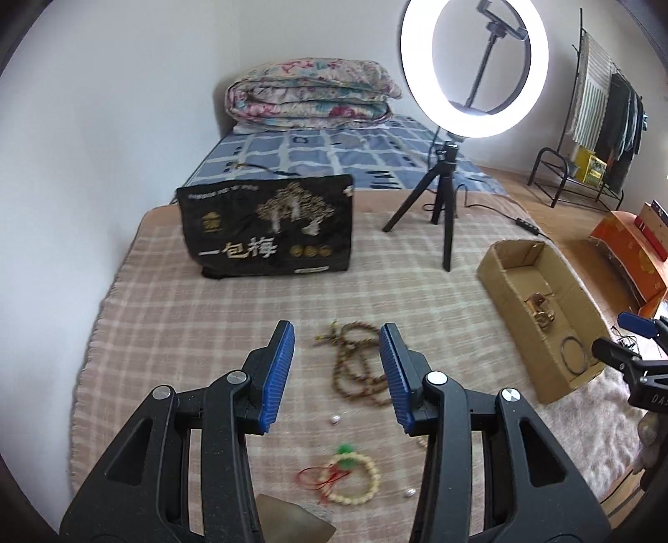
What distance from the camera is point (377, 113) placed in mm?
986

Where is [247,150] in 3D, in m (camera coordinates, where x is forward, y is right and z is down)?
(0.815, -0.310, -0.400)

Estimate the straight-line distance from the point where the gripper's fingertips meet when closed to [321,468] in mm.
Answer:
178

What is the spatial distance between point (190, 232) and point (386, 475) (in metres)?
0.376

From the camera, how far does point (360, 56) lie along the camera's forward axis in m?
1.112

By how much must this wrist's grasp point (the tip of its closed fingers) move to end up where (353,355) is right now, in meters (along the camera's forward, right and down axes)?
(0.157, 0.022, 0.073)

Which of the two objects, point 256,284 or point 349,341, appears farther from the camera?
point 256,284

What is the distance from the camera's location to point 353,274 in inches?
15.08

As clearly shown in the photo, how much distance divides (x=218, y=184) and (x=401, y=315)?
0.951 ft

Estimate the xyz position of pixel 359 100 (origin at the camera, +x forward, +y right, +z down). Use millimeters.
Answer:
(931, 105, -689)

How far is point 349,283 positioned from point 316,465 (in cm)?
24.6

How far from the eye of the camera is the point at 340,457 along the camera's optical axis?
0.198 meters

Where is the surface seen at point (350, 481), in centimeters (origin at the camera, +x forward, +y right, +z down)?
(18.4, 1.6, 21.4)

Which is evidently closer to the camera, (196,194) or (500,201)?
(196,194)

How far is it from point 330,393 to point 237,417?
216 mm

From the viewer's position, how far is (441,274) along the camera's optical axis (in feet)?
1.280

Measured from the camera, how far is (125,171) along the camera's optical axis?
364mm

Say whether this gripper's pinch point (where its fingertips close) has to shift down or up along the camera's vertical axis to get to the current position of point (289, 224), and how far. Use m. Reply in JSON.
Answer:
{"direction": "up", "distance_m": 0.085}

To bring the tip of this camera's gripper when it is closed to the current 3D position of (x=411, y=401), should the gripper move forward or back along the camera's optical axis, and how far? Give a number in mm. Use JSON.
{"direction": "back", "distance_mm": 63}

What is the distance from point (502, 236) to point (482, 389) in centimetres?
35.8

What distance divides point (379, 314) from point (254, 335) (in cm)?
16.3

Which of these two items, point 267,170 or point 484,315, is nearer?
point 484,315

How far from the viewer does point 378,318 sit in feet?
1.075

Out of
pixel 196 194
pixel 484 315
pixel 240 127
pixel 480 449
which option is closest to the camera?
pixel 480 449

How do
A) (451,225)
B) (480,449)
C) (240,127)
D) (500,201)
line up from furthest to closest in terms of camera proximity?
(240,127) > (500,201) > (451,225) > (480,449)

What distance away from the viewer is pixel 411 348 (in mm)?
296

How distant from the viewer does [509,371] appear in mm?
262
